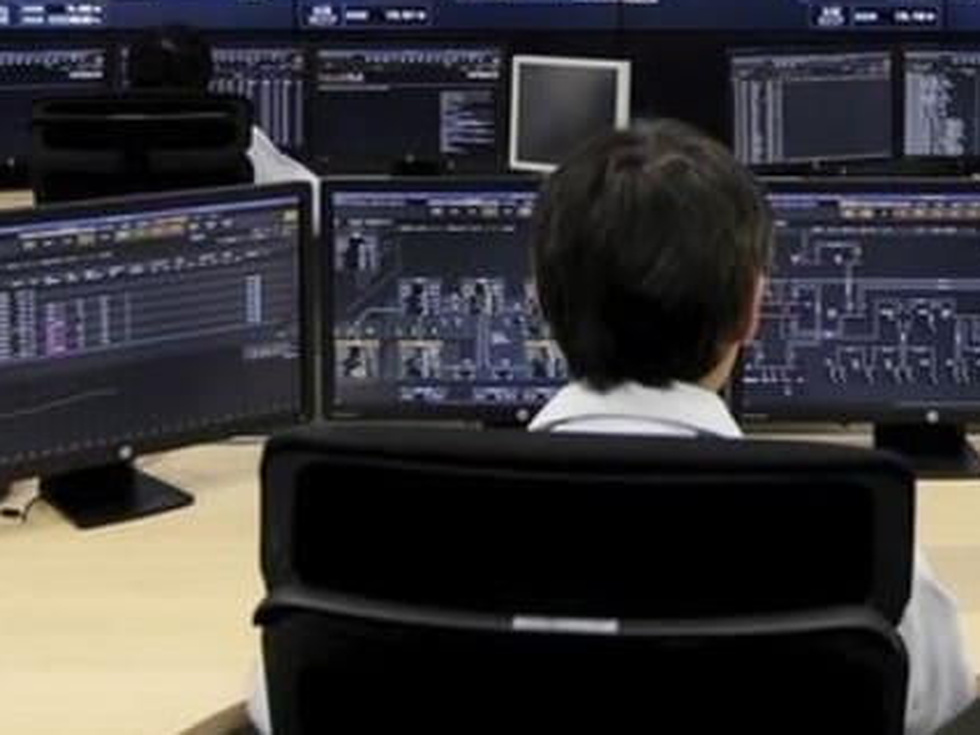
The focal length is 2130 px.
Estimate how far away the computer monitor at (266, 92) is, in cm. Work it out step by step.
Edges: (290, 47), (290, 153)
Actual span: about 30.5 cm
Span in pixels = 153 - 47 = 106 px
Distance from the camera = focal length * actual span / span in pixels = 2130 * 30.5 / 106 = 612.9 cm
